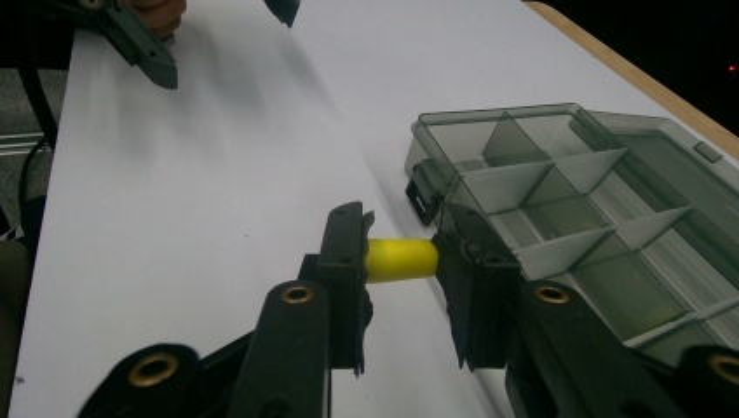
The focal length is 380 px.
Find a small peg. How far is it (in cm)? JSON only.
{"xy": [401, 260], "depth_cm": 10.0}
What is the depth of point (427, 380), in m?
0.163
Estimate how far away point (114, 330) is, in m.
0.156
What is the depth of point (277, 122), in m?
0.260
